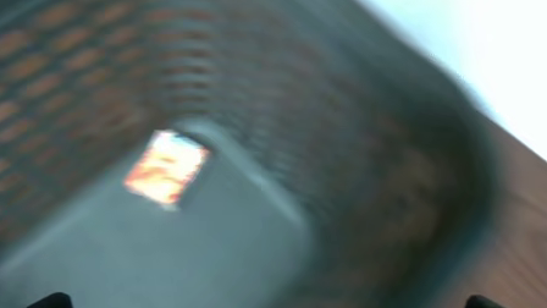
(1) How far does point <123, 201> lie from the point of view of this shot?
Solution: Around 16.4 in
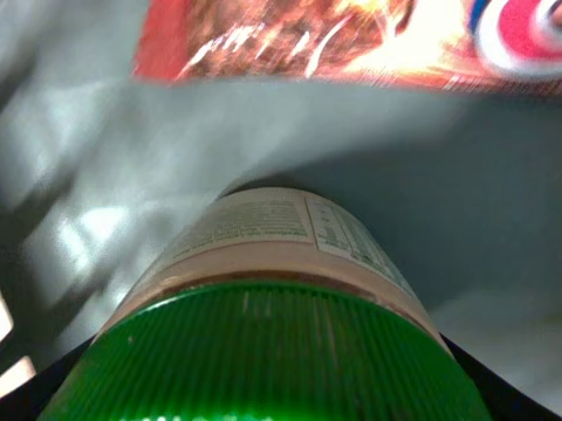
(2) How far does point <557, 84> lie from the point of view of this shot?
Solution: Around 3.4 in
